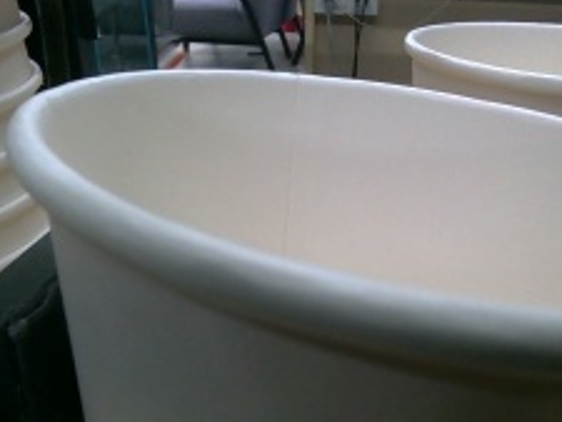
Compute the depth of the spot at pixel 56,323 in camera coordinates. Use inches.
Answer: 2.8 in
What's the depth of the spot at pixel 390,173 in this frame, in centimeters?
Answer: 12.7 cm
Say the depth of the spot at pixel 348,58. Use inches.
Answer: 58.9 in
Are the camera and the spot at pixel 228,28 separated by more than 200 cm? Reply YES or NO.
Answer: YES
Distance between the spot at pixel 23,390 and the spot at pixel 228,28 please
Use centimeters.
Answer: 330.8 cm
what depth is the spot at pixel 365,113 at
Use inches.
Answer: 4.9 in
